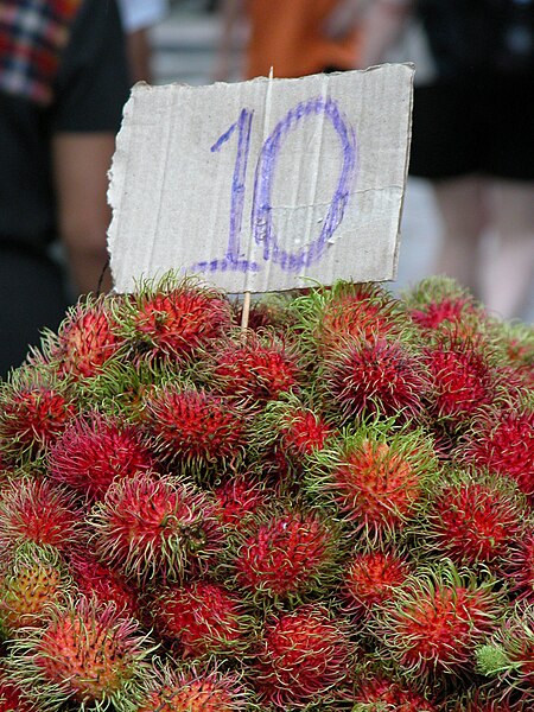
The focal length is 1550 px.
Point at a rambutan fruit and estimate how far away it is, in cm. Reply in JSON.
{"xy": [156, 528], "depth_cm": 69.3}
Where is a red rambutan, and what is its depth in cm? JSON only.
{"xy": [81, 658], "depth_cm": 66.6}
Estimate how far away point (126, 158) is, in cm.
83.6
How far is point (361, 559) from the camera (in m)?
0.705
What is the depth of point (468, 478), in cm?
71.1
